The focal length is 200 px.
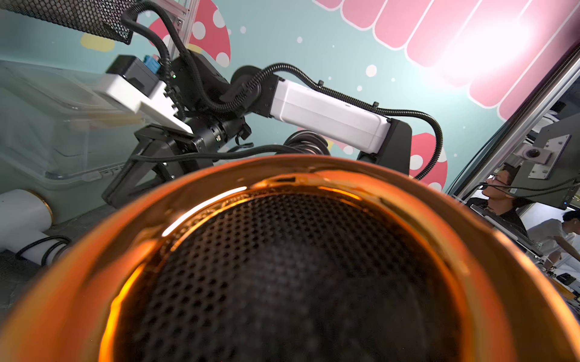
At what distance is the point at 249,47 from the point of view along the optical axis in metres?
0.64

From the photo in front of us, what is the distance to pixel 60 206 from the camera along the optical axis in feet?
1.17

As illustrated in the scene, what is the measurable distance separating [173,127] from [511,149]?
0.84 metres

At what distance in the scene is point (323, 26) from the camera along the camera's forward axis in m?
0.59

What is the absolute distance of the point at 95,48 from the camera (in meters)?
0.48

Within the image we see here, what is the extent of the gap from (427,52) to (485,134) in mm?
291

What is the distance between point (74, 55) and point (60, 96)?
19.7cm

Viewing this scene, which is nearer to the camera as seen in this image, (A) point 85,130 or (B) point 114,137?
(A) point 85,130

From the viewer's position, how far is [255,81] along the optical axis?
0.29 metres

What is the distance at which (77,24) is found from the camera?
11.43 inches

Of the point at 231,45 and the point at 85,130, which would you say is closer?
the point at 85,130

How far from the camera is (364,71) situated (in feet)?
1.98

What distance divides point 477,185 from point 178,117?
0.81m

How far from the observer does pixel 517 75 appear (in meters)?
0.55

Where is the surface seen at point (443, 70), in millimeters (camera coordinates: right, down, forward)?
(424, -276, 569)

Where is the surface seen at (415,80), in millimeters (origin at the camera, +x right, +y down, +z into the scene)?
(356, -258, 587)
